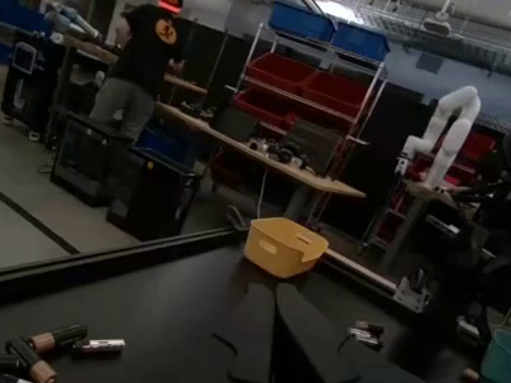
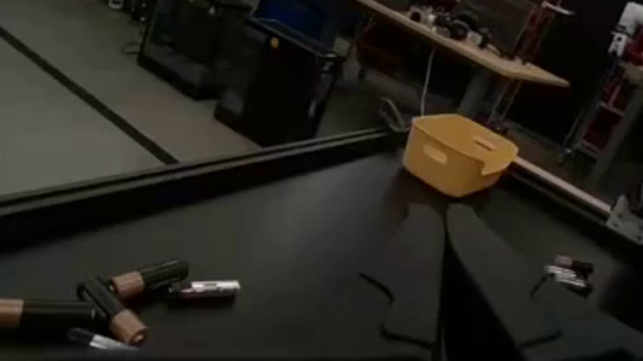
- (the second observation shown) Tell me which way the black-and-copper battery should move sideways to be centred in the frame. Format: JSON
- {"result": "right"}
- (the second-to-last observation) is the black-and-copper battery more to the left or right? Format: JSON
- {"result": "left"}
